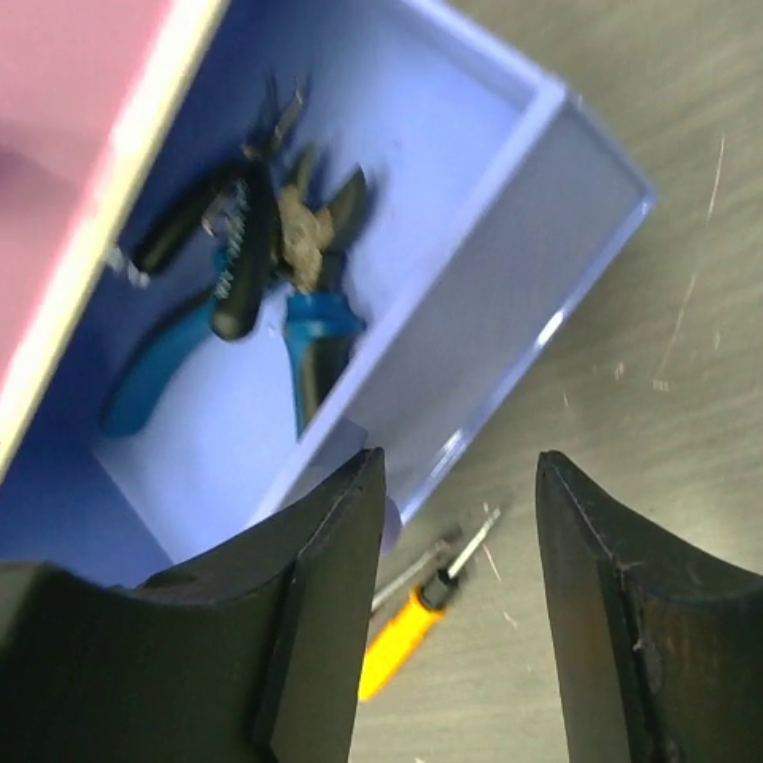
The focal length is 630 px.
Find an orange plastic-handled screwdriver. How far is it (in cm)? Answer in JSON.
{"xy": [402, 635], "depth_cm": 28.6}
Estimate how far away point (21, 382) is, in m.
0.158
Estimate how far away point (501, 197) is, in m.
0.128
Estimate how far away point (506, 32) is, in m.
0.266
